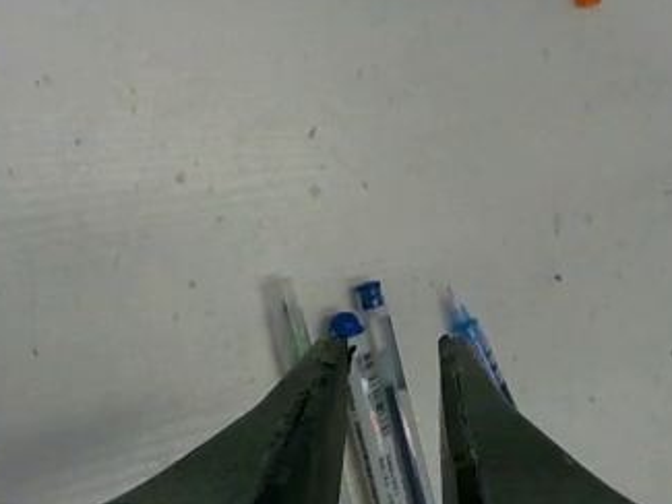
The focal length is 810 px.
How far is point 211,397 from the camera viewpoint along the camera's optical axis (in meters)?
0.242

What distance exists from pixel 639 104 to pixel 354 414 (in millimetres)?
172

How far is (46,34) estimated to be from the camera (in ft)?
0.754

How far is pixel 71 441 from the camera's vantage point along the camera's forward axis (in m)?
0.228

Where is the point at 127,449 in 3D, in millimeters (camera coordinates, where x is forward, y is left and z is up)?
(233, 56, -54)

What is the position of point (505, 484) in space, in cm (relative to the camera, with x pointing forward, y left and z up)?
(8.1, -1.7, -2.4)

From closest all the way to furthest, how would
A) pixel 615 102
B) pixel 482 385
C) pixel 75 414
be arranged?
pixel 482 385 → pixel 75 414 → pixel 615 102

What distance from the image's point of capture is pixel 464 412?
104 millimetres

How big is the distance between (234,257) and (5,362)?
66mm

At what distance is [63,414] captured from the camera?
0.746ft

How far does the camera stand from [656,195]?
1.029 ft

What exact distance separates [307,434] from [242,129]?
0.163 metres

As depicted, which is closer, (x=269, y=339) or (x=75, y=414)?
(x=75, y=414)

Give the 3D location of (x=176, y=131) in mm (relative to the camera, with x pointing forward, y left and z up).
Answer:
(242, 45, 35)

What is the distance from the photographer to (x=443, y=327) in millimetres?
273

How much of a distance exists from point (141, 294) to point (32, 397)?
0.125ft

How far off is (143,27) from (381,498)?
158 mm

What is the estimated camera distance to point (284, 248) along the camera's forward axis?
0.829 ft

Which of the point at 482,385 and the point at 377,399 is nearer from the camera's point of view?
the point at 482,385

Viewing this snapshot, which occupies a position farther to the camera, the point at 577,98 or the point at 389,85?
the point at 577,98

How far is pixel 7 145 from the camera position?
0.225m

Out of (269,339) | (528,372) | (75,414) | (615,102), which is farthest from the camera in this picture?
(615,102)
